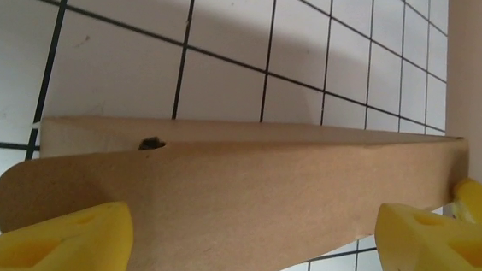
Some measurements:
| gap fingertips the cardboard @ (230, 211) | 3 centimeters |
